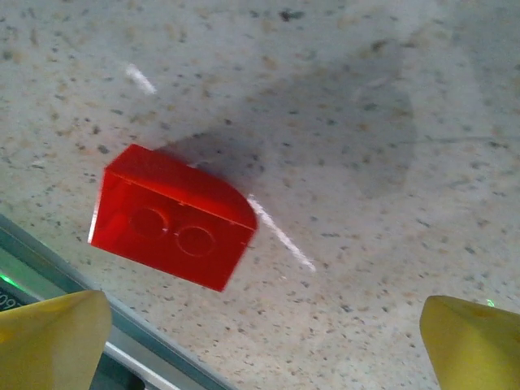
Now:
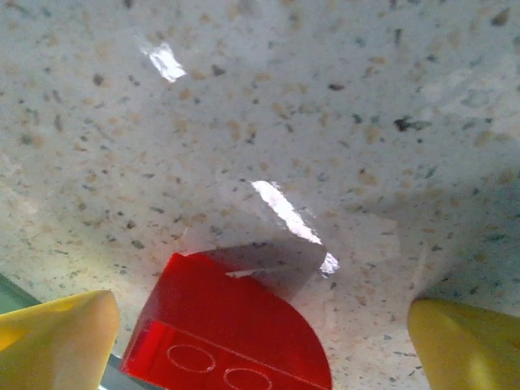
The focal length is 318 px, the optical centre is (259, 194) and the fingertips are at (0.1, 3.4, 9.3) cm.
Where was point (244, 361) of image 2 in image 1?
[189, 216]
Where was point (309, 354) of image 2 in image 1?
[240, 207]
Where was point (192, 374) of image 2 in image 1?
[151, 243]
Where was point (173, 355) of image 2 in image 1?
[134, 222]
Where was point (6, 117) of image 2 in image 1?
out of view
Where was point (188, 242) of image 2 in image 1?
[144, 141]
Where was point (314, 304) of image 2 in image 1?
[250, 190]
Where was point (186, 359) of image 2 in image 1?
[145, 225]
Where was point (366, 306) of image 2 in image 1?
[292, 188]
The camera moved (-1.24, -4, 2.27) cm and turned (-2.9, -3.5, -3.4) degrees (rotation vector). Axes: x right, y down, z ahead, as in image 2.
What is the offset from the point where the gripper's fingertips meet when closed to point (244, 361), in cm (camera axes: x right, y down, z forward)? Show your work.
Same point in image 1: (189, 216)
Lens distortion: small
Corrected for the turn = (189, 216) rotated by (2.9, 3.5, 3.4) degrees = (209, 196)
Shift in y = 196 − 361 = -165 px
Pixels from centre = 196 − 194 = 2 px
Depth = (focal length × move down − pixels from centre × move ahead) ÷ shift = (318 × (-4) − 2 × 2.27) ÷ (-165) = (-1272 − 4.54) ÷ (-165) = -1276.54 ÷ (-165) = 7.7 cm
Right of the camera = (x − centre x) × depth ÷ focal length = (244 − 259) × 7.7 ÷ 318 = -0.4 cm
Down from the camera = (y − centre y) × depth ÷ focal length = (361 − 194) × 7.7 ÷ 318 = 4.0 cm
From the fingertips = (right, down, depth) − fingertips = (-0.4, 4.0, 7.7) − (0.1, 3.4, 9.3) = (-0.5, 0.6, -1.6) cm
Would the fingertips close on that exact spot? yes
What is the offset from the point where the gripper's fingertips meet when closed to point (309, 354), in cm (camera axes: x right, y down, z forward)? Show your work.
Same point in image 1: (240, 207)
Lens distortion: small
Corrected for the turn = (240, 207) rotated by (2.9, 3.5, 3.4) degrees = (259, 190)
Shift in y = 190 − 354 = -164 px
Pixels from centre = 190 − 194 = -4 px
Depth = (focal length × move down − pixels from centre × move ahead) ÷ shift = (318 × (-4) − (-4) × 2.27) ÷ (-164) = (-1272 − (-9.08)) ÷ (-164) = -1262.92 ÷ (-164) = 7.7 cm
Right of the camera = (x − centre x) × depth ÷ focal length = (309 − 259) × 7.7 ÷ 318 = 1.2 cm
Down from the camera = (y − centre y) × depth ÷ focal length = (354 − 194) × 7.7 ÷ 318 = 3.9 cm
From the fingertips = (right, down, depth) − fingertips = (1.2, 3.9, 7.7) − (0.1, 3.4, 9.3) = (1.1, 0.5, -1.6) cm
Would the fingertips close on that exact spot? yes
